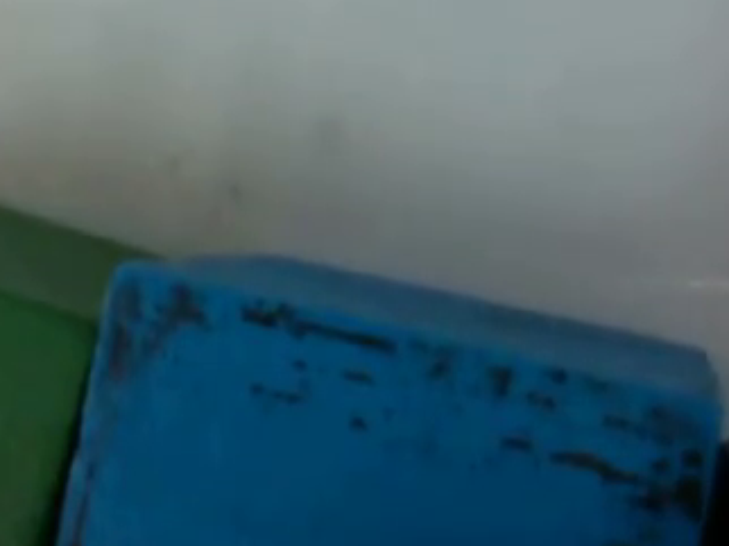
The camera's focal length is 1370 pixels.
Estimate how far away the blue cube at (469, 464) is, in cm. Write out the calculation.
True size ~ 4.9 cm
Opposite edges: (75, 464), (712, 464)
Apparent size = 712 - 75 = 637 px
Depth = focal length * true size / apparent size = 1370 * 4.9 / 637 = 10.5 cm
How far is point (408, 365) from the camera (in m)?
0.107
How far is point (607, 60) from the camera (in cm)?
15.5
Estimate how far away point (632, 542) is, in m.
0.101
